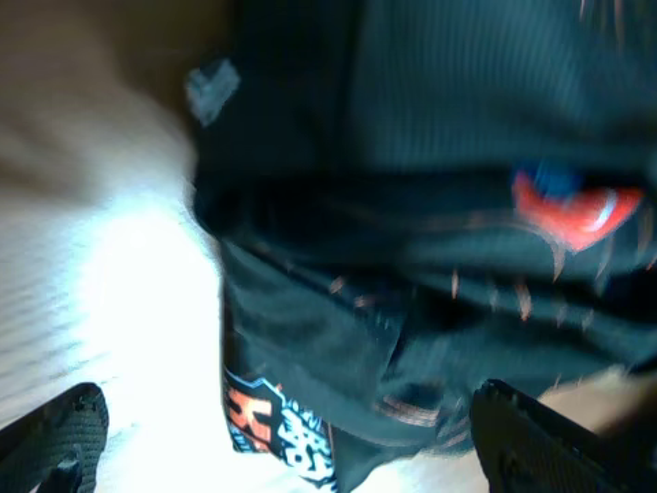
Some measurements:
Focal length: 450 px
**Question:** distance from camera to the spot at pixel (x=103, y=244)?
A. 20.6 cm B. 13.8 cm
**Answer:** B.

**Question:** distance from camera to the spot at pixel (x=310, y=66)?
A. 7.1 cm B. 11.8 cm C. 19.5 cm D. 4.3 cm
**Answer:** B.

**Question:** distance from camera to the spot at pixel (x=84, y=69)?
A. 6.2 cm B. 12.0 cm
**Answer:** B.

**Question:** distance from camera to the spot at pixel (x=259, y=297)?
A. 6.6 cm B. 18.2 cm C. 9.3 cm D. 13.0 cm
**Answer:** D.

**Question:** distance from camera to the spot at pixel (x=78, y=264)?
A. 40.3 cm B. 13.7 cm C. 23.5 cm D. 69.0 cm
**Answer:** B.

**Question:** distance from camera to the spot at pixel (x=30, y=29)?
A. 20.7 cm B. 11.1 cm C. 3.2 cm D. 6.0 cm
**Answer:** B.

